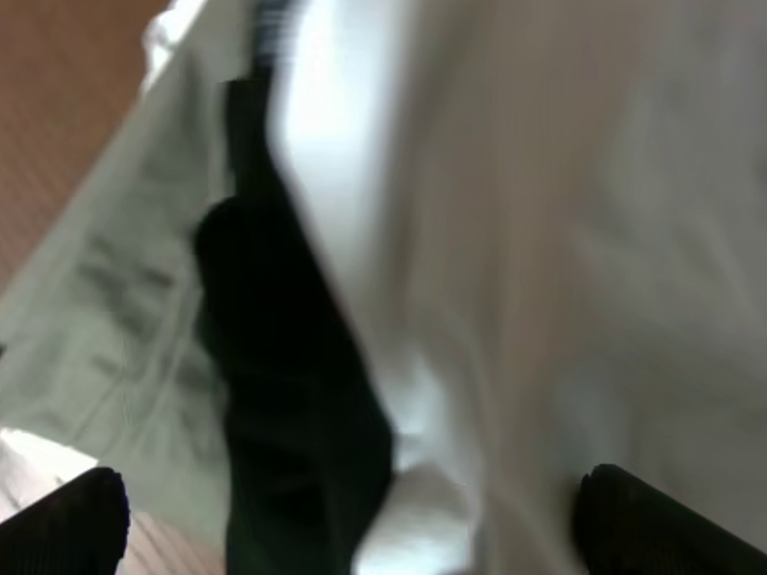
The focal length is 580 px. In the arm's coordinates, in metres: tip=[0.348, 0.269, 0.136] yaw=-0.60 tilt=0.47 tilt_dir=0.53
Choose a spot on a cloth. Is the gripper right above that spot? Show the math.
Cloth: at (305, 425)
Spot straight below the gripper: (317, 432)
Error right in the picture ≈ -0.002 m
Error up in the picture ≈ 0.001 m
Picture right, in the arm's axes = (cos(yaw), sin(yaw)) = (cos(-0.60), sin(-0.60)) = (0.825, -0.565)
Picture up, in the arm's axes = (-sin(yaw), cos(yaw)) = (0.565, 0.825)
Move = error right · picture right + error up · picture up = -0.002 · (0.825, -0.565) + 0.001 · (0.565, 0.825) = (-0.001, 0.002) m
New position = tip + move = (0.348, 0.269) + (-0.001, 0.002) = (0.347, 0.271) m
Distance to move = √((-0.001)² + 0.002²) = 0.002 m
Lined up (within 0.02 m)? 0.002 < 0.02, so yes
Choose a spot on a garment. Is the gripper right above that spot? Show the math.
Garment: at (94, 378)
Spot straight below the gripper: (317, 432)
Error right in the picture ≈ -0.057 m
Error up in the picture ≈ 0.006 m
Picture right, in the arm's axes = (cos(yaw), sin(yaw)) = (cos(-0.60), sin(-0.60)) = (0.825, -0.565)
Picture up, in the arm's axes = (-sin(yaw), cos(yaw)) = (0.565, 0.825)
Move = error right · picture right + error up · picture up = -0.057 · (0.825, -0.565) + 0.006 · (0.565, 0.825) = (-0.044, 0.037) m
New position = tip + move = (0.348, 0.269) + (-0.044, 0.037) = (0.304, 0.306) m
Distance to move = √((-0.044)² + 0.037²) = 0.057 m
Lined up (within 0.02 m)? 0.057 ≥ 0.02, so no
